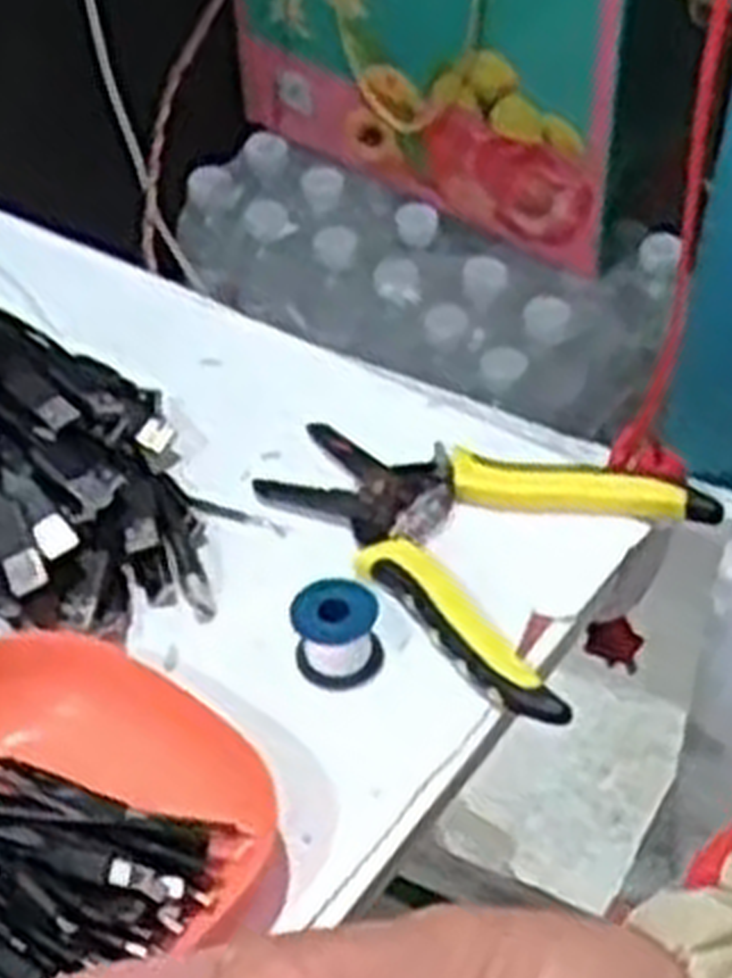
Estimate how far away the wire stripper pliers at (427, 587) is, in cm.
61.7
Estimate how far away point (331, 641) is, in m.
0.567
